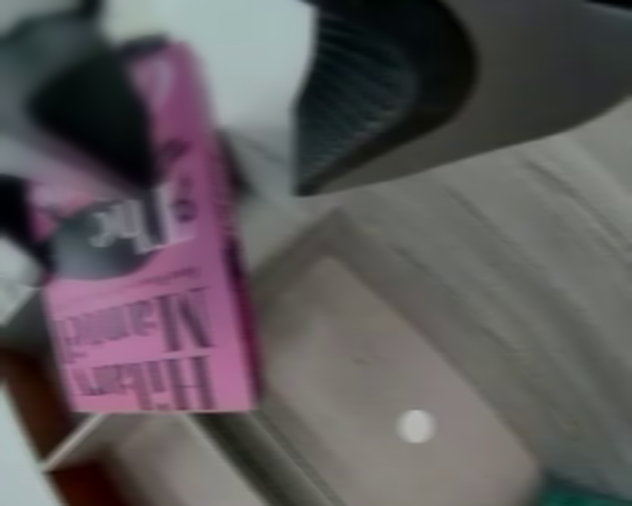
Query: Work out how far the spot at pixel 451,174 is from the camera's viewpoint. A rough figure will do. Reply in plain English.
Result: 30 centimetres from the camera.
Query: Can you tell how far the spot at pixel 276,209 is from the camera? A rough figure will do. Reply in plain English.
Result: Its depth is about 59 centimetres.
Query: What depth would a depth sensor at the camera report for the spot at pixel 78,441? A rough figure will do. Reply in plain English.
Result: Roughly 25 centimetres.
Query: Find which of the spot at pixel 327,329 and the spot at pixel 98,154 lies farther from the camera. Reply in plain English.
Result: The spot at pixel 327,329, I'd say.
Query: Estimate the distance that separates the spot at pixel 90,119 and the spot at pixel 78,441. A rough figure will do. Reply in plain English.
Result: My estimate is 40 centimetres.
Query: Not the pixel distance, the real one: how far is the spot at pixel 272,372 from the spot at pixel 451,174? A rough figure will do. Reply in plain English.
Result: I get 35 centimetres.
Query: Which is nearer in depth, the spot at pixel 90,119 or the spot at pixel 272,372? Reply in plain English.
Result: The spot at pixel 90,119, it seems.
